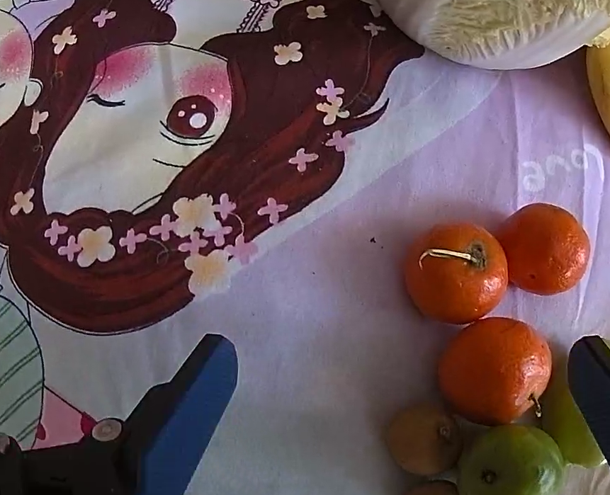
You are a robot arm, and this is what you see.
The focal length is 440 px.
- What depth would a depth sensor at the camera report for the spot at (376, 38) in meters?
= 0.180
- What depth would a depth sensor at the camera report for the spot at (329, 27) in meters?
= 0.178
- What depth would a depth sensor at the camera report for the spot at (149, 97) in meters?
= 0.165
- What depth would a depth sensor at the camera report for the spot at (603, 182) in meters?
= 0.172
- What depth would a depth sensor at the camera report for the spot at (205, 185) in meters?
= 0.160
